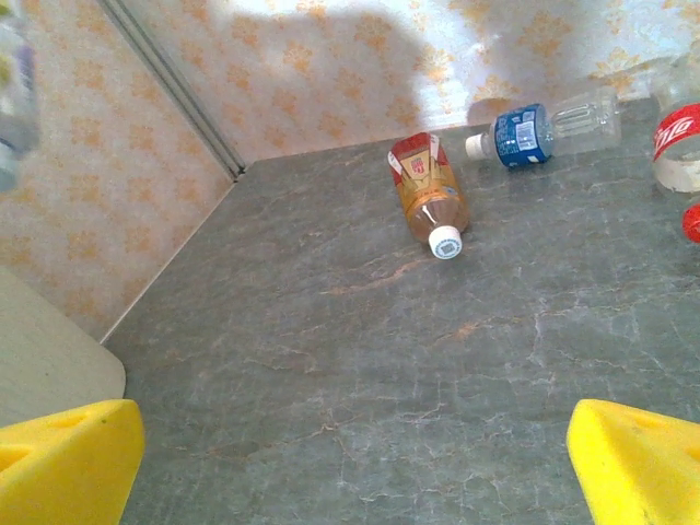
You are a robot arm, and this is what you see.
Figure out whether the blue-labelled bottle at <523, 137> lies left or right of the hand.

From what I can see, right.

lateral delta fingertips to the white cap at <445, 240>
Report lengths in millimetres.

It's 87 mm to the right.

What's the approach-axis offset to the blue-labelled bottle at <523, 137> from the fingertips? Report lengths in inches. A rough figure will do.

16 in ahead.

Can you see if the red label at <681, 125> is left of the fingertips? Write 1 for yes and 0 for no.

0

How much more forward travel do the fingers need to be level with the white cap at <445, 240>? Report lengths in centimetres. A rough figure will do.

Approx. 31 cm.

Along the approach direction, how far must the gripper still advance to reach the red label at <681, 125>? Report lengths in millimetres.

Estimated 302 mm.

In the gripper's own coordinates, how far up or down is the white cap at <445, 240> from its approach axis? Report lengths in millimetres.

The gripper should go 92 mm down.

